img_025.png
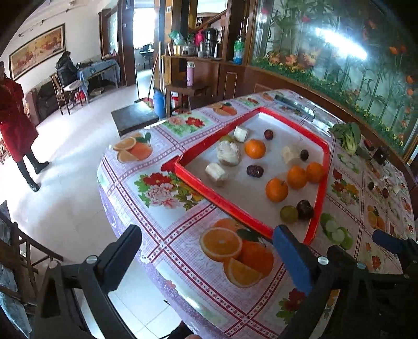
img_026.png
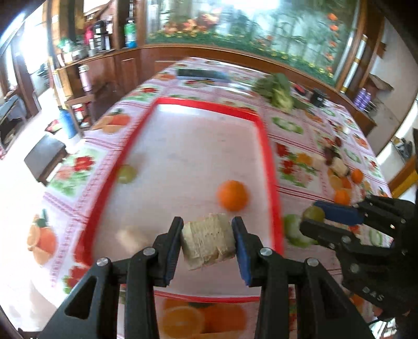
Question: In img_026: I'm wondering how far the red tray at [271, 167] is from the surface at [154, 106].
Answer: Close to 0.226 m.

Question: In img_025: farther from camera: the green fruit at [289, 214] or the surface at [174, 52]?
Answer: The farther one is the surface at [174, 52].

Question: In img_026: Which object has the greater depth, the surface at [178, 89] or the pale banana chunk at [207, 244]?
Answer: The surface at [178, 89] is more distant.

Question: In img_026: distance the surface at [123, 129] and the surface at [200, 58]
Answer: Looks like 0.534 m.

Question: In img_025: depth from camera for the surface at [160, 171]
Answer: That's 0.236 m.

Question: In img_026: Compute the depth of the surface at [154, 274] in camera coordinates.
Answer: About 0.065 m from the camera.

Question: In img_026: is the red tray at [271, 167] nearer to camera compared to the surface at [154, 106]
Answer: yes

